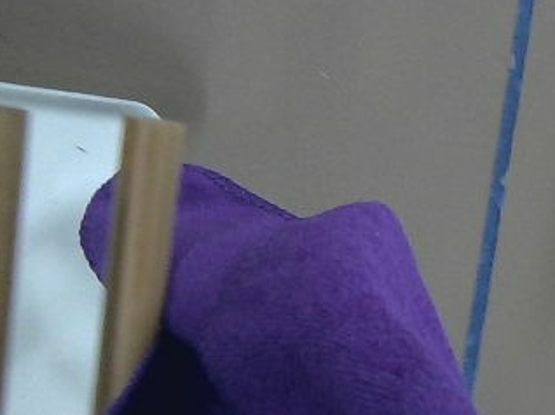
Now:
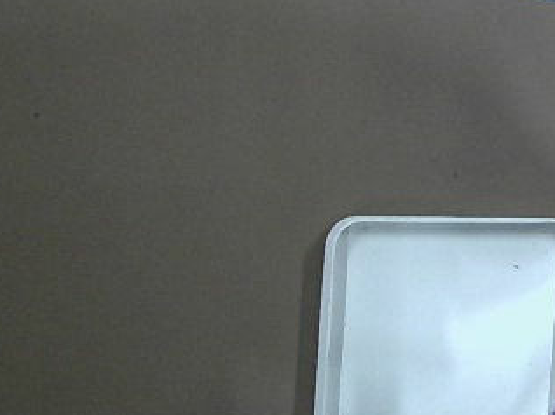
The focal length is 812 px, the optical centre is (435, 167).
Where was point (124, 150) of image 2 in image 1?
out of view
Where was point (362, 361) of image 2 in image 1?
out of view
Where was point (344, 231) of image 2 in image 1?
out of view
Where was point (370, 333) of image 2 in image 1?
out of view
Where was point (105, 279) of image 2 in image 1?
out of view
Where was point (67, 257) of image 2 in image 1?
out of view
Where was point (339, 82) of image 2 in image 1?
out of view
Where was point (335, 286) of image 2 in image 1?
out of view
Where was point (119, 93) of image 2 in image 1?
out of view
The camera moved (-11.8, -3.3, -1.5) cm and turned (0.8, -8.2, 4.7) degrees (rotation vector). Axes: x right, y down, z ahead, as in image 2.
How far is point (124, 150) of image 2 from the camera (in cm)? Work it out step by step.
Match in image 1: out of view, so can't triangulate
Depth ~ 25.2 cm
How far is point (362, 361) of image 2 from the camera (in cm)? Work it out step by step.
Match in image 1: out of view, so can't triangulate
Depth ~ 29.3 cm
